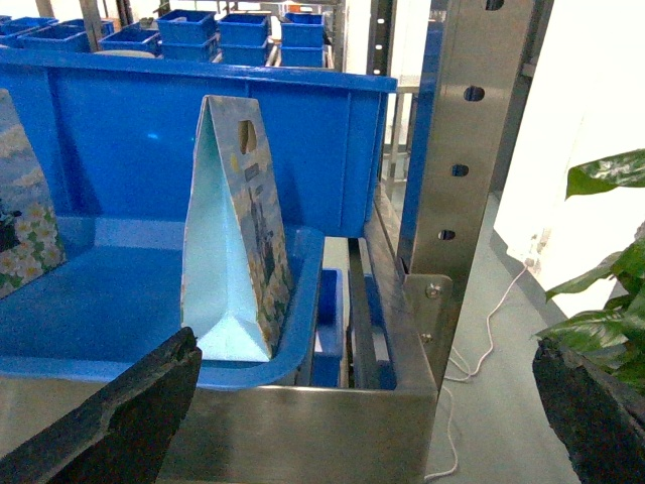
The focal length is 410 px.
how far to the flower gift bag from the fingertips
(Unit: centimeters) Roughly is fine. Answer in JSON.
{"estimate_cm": 17}
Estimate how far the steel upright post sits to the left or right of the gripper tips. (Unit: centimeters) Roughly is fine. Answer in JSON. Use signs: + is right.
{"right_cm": 8}
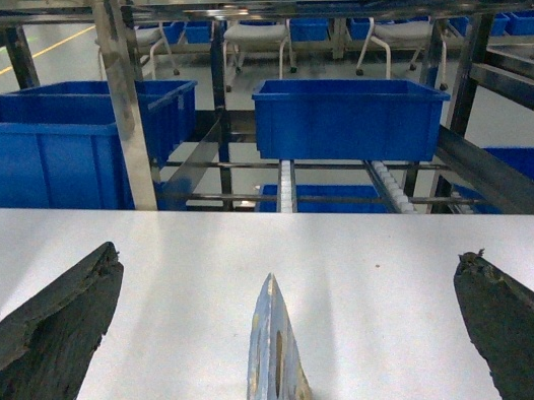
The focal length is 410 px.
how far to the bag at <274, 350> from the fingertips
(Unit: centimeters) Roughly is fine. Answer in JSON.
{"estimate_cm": 20}
